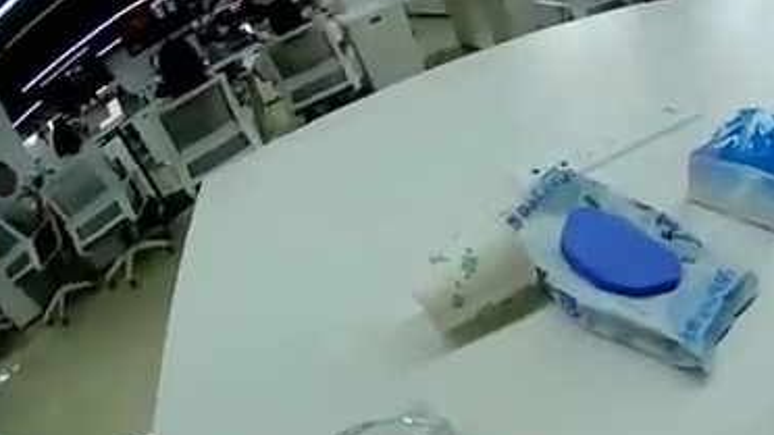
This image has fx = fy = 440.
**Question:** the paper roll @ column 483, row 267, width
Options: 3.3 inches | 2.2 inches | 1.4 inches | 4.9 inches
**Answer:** 2.2 inches

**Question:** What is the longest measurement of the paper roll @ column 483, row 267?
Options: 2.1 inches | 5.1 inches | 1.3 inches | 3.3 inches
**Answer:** 3.3 inches

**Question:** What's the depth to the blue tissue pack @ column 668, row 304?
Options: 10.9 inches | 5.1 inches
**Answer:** 10.9 inches

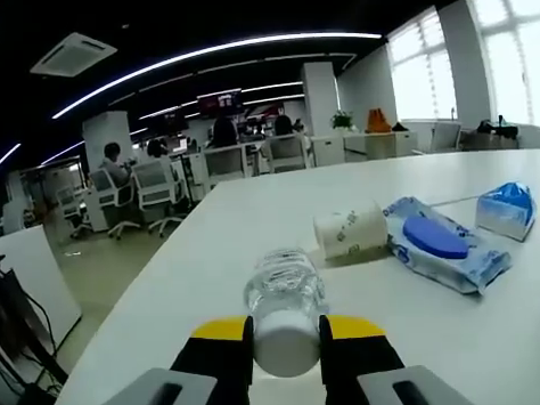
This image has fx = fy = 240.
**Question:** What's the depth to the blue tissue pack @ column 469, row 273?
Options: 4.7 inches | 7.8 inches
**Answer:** 7.8 inches

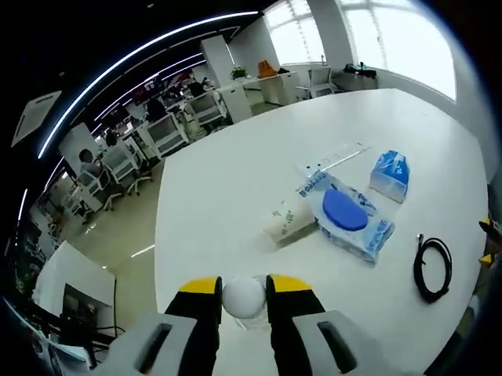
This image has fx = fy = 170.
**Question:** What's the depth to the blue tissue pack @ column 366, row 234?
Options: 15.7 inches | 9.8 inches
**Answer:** 9.8 inches

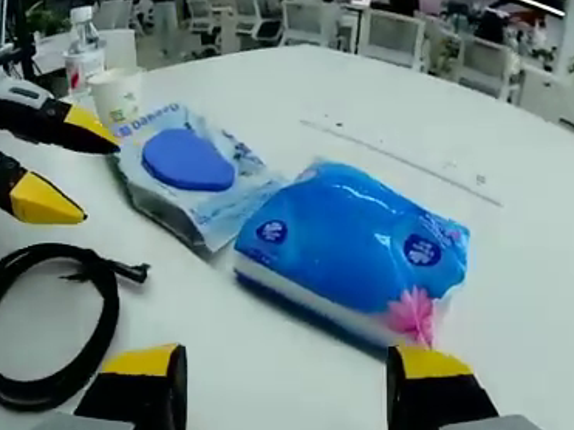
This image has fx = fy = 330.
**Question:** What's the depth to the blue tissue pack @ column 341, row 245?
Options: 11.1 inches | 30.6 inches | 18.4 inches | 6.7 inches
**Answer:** 6.7 inches

